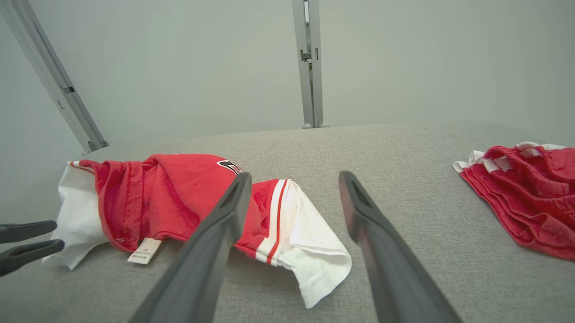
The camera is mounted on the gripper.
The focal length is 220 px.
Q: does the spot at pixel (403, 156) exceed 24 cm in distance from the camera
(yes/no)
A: Yes
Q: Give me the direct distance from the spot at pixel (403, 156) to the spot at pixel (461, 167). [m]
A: Approx. 0.078 m
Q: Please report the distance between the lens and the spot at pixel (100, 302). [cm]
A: Approx. 22.0 cm
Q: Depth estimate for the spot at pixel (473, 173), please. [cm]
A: Approx. 28.7 cm
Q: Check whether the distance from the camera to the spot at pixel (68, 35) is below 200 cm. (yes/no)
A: Yes
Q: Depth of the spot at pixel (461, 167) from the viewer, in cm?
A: Approx. 30.1 cm
